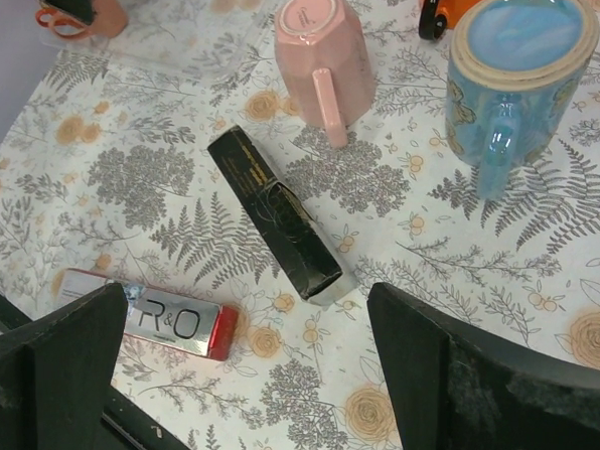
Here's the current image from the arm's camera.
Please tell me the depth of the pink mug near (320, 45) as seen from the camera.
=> Close to 0.347 m.
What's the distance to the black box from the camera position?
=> The black box sits about 0.342 m away.
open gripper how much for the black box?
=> My estimate is 0.043 m.
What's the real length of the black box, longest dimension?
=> Maybe 0.191 m.
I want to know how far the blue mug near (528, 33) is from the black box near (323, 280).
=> Looks like 0.215 m.
